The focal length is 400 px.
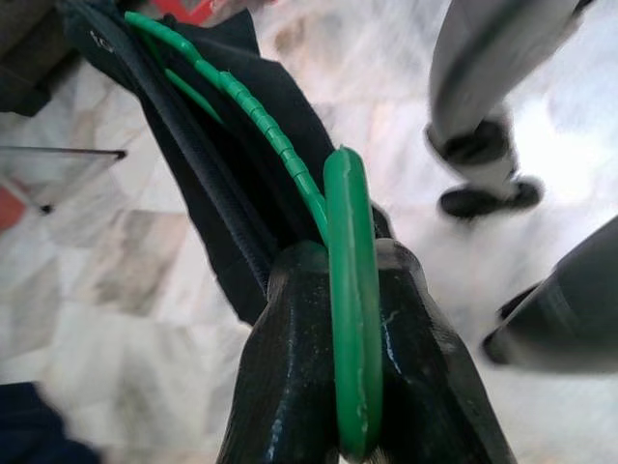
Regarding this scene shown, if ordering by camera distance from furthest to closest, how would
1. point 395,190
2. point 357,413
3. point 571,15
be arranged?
point 395,190, point 571,15, point 357,413

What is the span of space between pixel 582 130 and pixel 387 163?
391 mm

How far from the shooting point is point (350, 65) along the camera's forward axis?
1.002 m

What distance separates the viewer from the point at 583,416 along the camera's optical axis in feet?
2.189

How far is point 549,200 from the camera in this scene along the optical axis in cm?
75.9

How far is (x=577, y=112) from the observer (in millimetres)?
777

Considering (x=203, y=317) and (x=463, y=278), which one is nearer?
(x=463, y=278)

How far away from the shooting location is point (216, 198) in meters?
0.107

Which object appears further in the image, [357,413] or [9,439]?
[9,439]

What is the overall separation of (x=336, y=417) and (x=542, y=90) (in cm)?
95.2

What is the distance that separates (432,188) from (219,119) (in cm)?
79.1

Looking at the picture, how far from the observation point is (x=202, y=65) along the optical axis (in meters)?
0.120

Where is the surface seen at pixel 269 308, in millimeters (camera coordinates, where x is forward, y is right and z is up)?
(69, -7, -14)

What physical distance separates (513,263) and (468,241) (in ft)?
0.303

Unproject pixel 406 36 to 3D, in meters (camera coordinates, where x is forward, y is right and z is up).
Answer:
(0.968, 0.234, 0.485)

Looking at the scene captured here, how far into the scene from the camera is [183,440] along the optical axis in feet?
3.166

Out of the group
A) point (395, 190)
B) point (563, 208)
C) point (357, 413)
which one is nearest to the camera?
point (357, 413)

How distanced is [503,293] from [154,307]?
2.886ft

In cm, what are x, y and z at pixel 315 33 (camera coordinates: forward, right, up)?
(107.8, 0.8, 54.7)

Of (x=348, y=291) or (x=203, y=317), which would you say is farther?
(x=203, y=317)

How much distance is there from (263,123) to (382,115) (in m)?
0.899

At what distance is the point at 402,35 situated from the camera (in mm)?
972

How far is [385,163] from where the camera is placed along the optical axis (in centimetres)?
91.4
